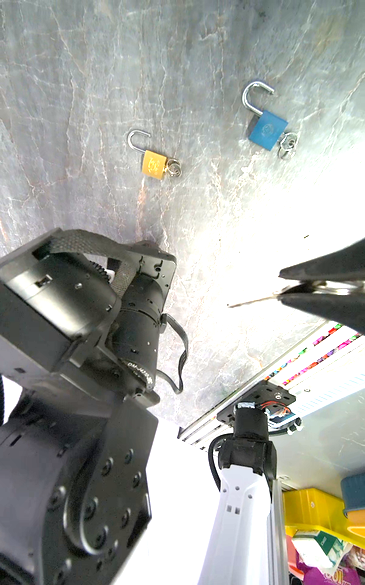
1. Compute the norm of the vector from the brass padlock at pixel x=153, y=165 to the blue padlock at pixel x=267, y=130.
4.5 inches
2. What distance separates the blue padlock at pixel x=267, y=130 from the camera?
7.7 inches
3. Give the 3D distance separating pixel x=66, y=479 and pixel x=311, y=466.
27.4 inches
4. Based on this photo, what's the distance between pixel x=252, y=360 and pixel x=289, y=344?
2.9 inches
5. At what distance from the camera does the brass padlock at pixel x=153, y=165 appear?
9.3 inches
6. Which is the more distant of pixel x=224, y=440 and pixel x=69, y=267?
pixel x=224, y=440
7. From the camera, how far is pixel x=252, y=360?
15.1 inches
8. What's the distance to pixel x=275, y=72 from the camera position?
7.1 inches
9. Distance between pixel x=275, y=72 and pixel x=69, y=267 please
9.3 inches
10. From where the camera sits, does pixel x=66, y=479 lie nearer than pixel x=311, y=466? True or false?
true
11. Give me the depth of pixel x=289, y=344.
13.4 inches
